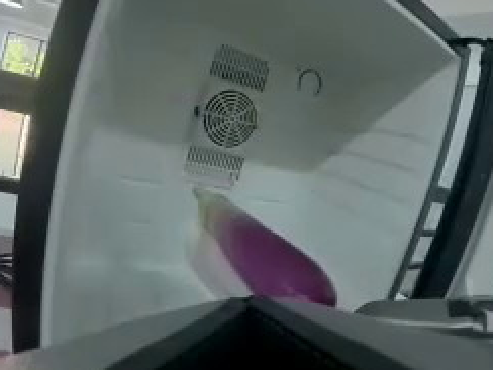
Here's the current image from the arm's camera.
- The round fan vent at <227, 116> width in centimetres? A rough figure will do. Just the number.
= 8
